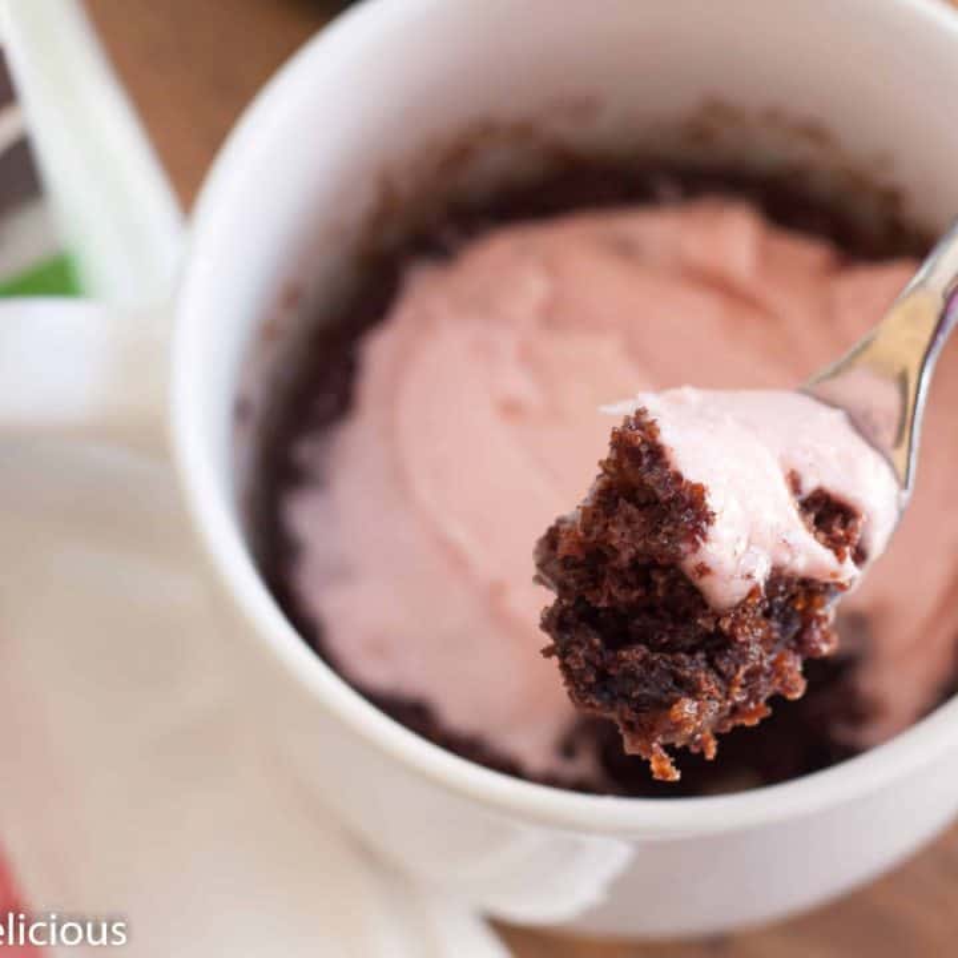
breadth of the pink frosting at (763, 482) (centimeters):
2.6
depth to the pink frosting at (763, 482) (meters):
0.202
